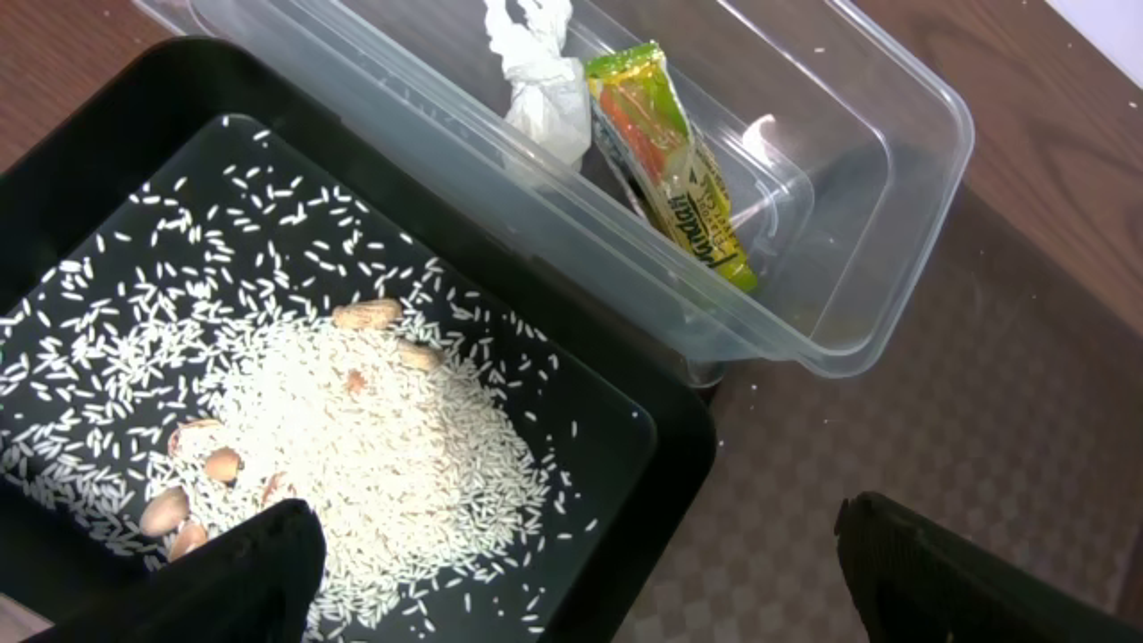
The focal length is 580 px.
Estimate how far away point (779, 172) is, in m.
0.314
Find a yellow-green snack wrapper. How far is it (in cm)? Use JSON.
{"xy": [652, 143], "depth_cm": 27.6}
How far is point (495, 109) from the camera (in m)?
0.284
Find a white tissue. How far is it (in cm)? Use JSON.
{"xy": [549, 113], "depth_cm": 25.1}
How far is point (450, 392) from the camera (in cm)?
25.5
